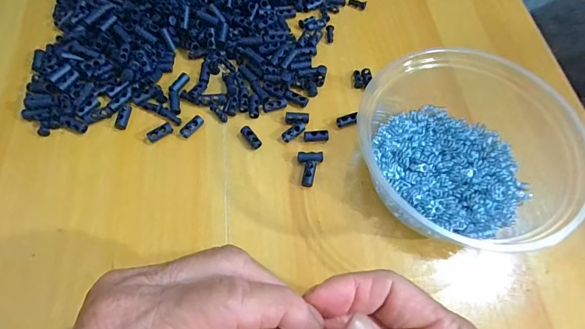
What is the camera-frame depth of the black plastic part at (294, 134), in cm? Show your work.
Opposite edges: (282, 140), (304, 123)
Physical size parallel to the image plane ~ 2.1 cm
Size in pixels = sqrt((304 - 282)**2 + (140 - 123)**2) = 28 px
Focal length ~ 370 px
Depth = focal length * physical size / size in pixels = 370 * 2.1 / 28 = 27.8 cm
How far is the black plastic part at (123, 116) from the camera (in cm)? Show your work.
Opposite edges: (127, 104), (119, 129)
Physical size parallel to the image plane ~ 2.0 cm
Size in pixels = sqrt((127 - 119)**2 + (129 - 104)**2) = 26 px
Depth = focal length * physical size / size in pixels = 370 * 2.0 / 26 = 28.5 cm
